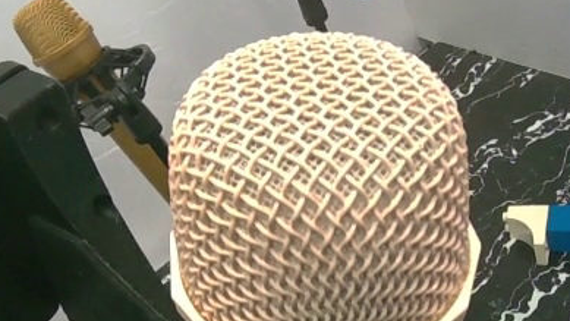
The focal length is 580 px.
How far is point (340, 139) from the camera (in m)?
0.066
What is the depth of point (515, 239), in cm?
57.2
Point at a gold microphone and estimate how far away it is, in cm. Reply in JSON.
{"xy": [62, 43], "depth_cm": 39.7}
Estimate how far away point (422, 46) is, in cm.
90.9
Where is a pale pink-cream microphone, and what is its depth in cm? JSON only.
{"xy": [326, 248], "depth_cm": 6.7}
